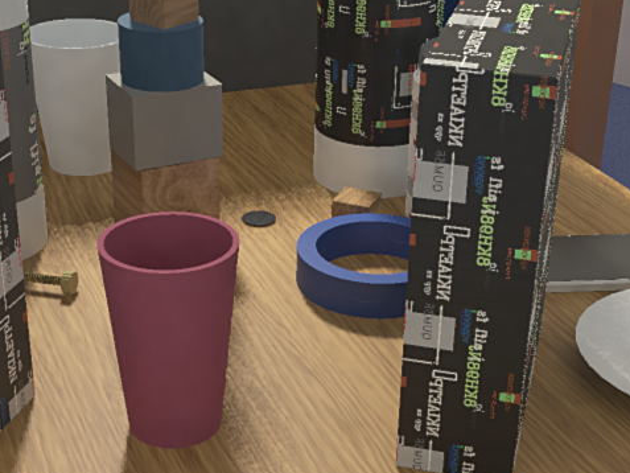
Distance of the box located at (482,223) relative to the block located at (164,123)?
Answer: 31.1 centimeters.
Checking: how far is the block located at (164,123) from my camera right now?
Answer: 78.3 centimeters.
For this image, determine the depth of the box located at (482,223).
Answer: 53.1 centimeters.
At what distance from the camera does the spot at (534,243) appear?
Answer: 52.9 centimeters.
